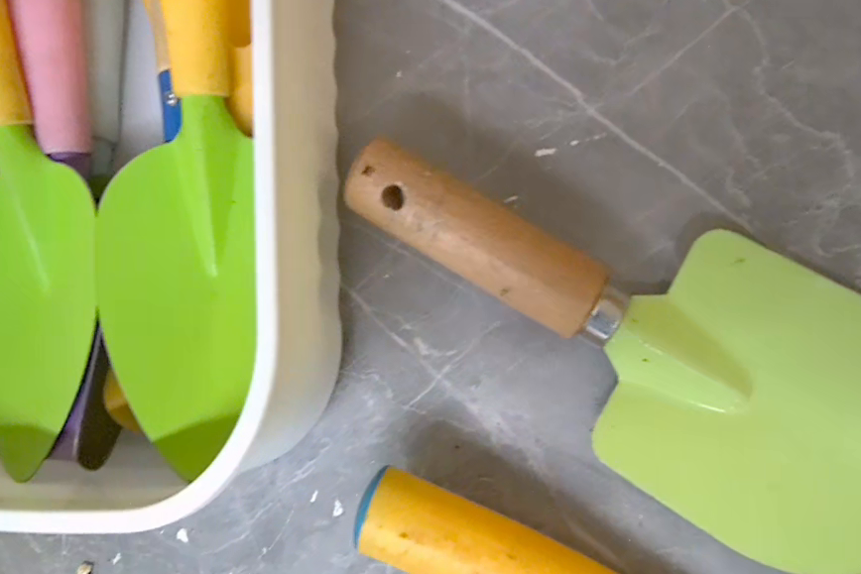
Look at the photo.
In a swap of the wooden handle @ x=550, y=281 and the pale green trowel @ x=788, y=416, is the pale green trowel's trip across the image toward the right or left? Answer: left
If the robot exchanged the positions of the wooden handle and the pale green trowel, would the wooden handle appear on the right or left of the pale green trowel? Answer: right
